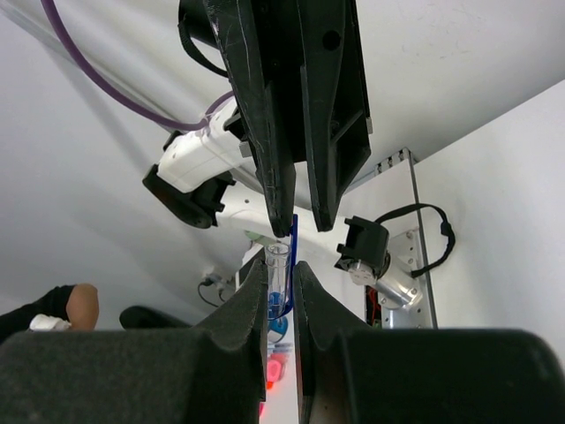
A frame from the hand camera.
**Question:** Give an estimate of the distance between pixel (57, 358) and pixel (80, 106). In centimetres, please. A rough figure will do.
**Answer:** About 98 cm

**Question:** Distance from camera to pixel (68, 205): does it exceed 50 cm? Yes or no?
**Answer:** Yes

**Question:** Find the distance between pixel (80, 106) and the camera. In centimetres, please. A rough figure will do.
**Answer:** About 84 cm

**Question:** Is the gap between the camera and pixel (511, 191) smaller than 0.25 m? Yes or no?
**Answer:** No

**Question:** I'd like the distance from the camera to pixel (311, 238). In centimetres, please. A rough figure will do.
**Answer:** About 51 cm

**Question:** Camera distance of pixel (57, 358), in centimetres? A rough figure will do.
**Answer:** About 3 cm

